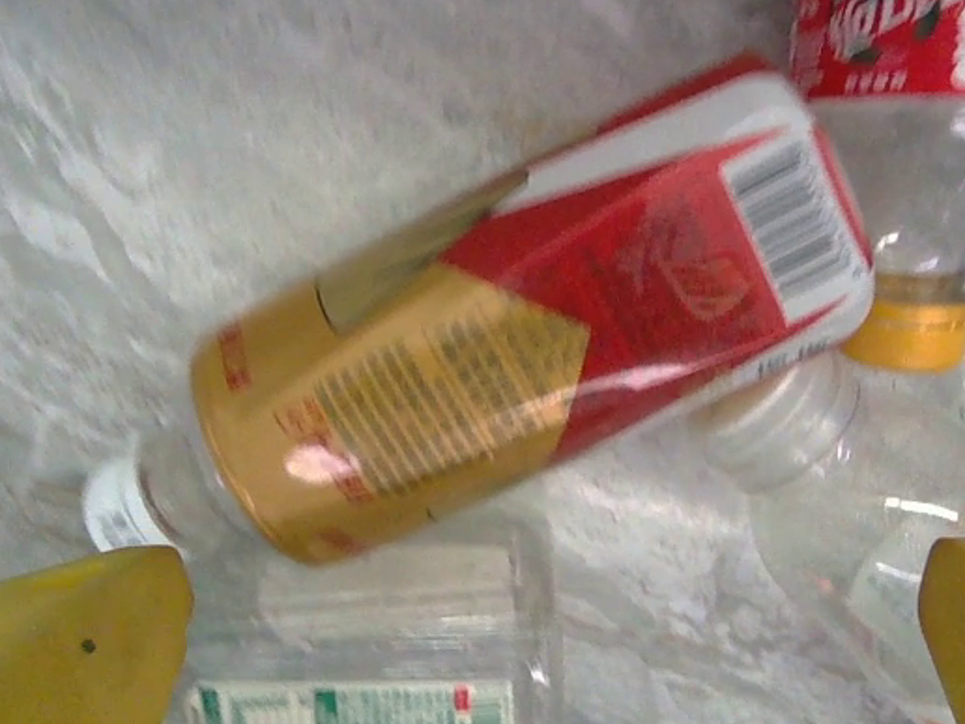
In the camera image, does the green-printed label at <242, 719> fail to be on the gripper's left?
Answer:
no
In the camera image, is it false that the bottle at <857, 476> isn't on the green-printed label at <242, 719>'s left?
Answer:
no
